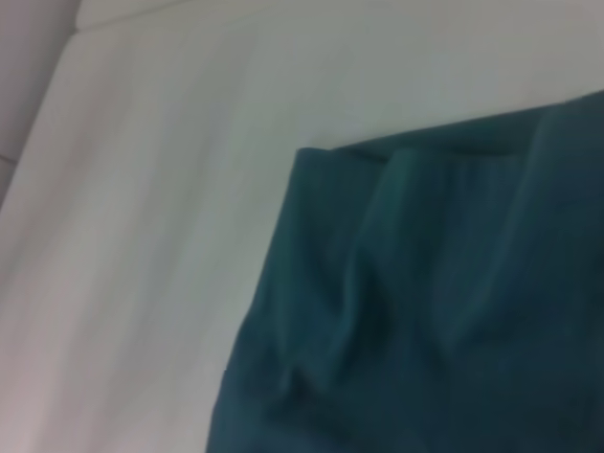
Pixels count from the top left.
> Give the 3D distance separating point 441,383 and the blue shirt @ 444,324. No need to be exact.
Roughly 0.03 m.
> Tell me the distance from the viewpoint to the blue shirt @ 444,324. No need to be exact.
Roughly 0.30 m.
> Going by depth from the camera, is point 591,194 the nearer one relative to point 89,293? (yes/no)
Yes.
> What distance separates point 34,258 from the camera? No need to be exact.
Roughly 0.63 m.
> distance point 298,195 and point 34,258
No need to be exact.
Roughly 0.36 m.
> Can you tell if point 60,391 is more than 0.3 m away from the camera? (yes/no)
Yes.
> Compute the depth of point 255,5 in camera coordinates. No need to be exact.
Roughly 0.51 m.
